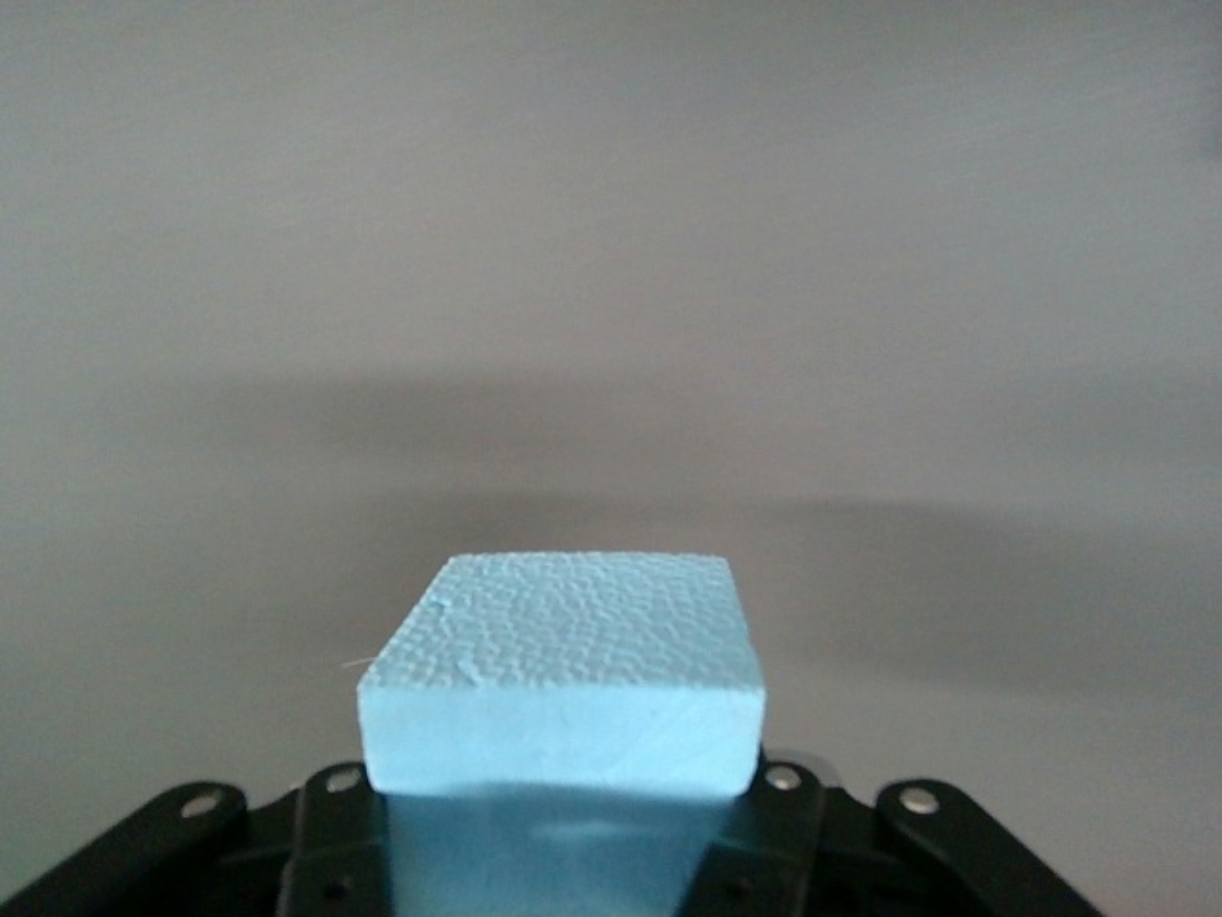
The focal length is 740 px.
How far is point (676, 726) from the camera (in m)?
0.105
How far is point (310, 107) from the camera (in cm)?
26.4
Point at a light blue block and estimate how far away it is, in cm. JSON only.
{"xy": [600, 673], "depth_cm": 10.7}
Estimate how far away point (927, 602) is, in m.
0.283
